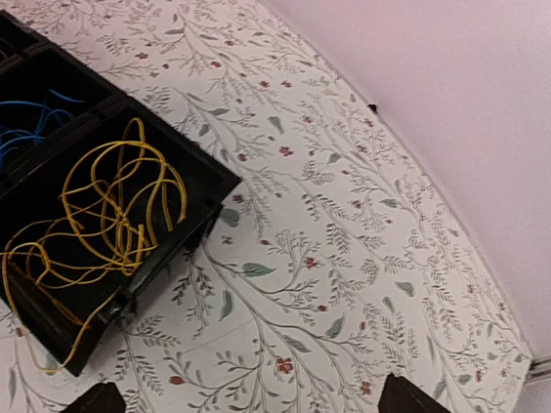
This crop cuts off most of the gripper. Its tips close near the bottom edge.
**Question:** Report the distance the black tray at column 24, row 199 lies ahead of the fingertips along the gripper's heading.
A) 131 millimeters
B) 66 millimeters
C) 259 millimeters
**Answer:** A

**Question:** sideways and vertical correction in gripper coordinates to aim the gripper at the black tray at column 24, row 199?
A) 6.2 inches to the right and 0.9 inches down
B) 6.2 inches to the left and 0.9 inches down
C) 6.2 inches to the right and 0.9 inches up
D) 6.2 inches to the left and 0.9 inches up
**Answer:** D

